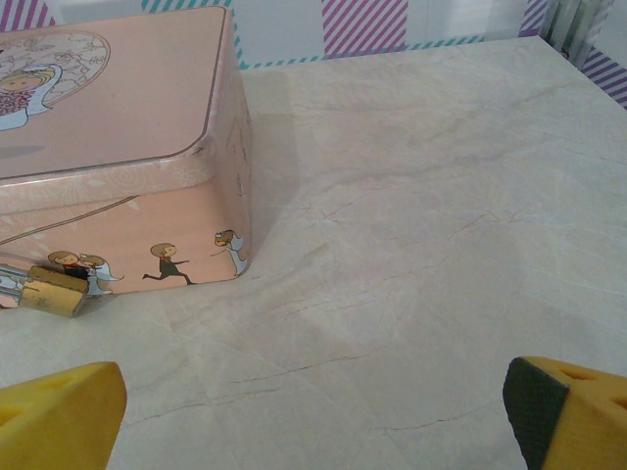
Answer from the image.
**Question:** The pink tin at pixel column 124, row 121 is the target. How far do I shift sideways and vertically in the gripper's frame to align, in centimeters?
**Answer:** Left: 8.5 cm, up: 4.3 cm.

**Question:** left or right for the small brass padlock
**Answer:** Left.

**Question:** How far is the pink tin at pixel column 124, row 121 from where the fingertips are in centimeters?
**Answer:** 14.5 cm.

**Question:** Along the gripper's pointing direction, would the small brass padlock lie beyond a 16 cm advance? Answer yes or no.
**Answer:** No.

